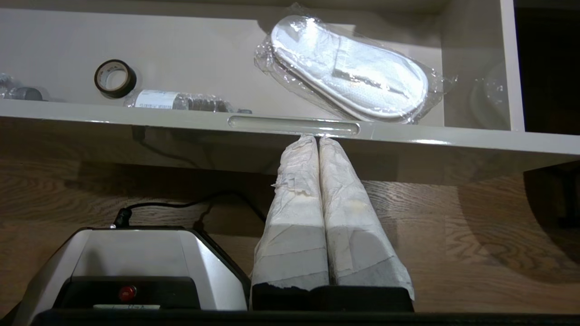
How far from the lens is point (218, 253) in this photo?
0.59 meters

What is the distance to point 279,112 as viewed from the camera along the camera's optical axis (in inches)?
19.07

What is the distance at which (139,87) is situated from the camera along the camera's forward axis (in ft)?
1.64

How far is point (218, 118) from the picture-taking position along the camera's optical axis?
260 mm

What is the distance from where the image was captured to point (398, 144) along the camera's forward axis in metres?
0.26

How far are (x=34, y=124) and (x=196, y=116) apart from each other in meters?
0.16

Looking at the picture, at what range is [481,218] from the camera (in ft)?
2.72

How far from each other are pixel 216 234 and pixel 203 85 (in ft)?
1.55

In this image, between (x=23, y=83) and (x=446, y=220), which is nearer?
(x=23, y=83)

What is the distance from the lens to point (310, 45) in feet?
1.55

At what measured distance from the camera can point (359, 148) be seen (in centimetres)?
28.1

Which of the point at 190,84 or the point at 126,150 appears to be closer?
the point at 126,150

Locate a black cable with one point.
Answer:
(181,204)

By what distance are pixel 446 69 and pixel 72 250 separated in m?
0.77

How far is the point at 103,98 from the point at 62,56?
11.9 cm

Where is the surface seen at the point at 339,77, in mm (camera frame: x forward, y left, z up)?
(455, -72, 134)

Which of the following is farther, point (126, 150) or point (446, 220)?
point (446, 220)

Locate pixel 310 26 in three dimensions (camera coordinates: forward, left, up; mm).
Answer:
(478, -28, 225)
